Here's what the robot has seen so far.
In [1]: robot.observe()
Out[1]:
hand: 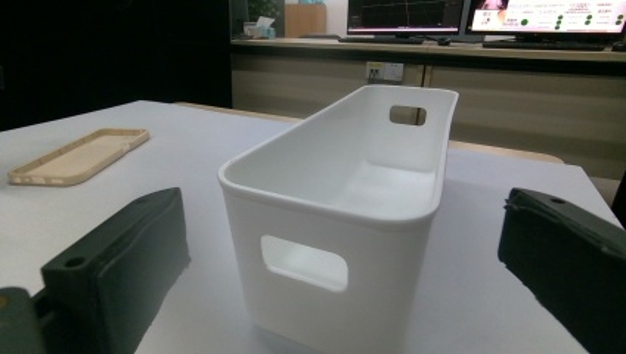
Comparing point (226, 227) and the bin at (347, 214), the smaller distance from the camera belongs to the bin at (347, 214).
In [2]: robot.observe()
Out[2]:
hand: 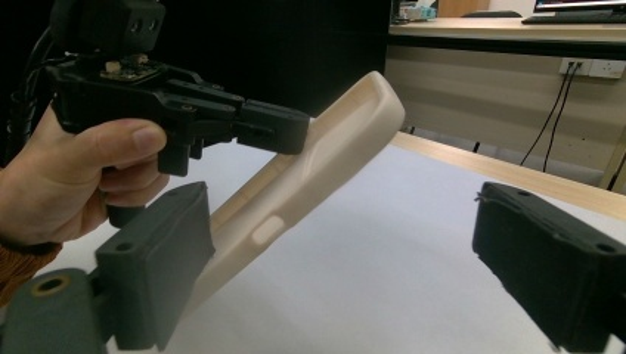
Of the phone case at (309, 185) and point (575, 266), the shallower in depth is point (575, 266).
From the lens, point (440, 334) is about 9.0 in away.
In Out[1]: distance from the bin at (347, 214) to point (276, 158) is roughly 3.6 in
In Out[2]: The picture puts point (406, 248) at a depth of 12.1 in.
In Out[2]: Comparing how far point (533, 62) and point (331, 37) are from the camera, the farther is point (331, 37).
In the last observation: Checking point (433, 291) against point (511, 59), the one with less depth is point (433, 291).
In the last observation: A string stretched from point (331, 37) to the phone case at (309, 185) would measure 58.0 in.
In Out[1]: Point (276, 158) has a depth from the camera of 7.8 in.
